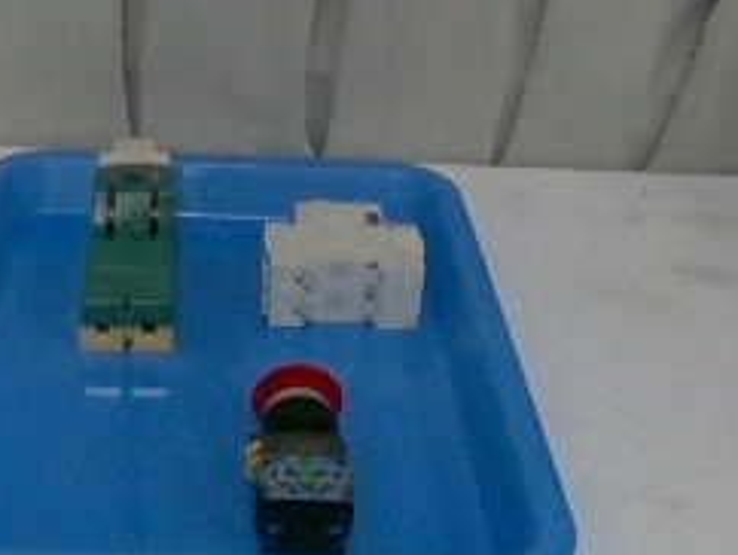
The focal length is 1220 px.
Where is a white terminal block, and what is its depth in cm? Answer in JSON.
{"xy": [340, 263], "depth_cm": 57.6}
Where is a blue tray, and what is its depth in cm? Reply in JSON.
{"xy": [35, 461], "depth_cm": 50.3}
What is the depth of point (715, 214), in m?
0.71
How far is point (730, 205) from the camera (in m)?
0.72
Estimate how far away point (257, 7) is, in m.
0.69
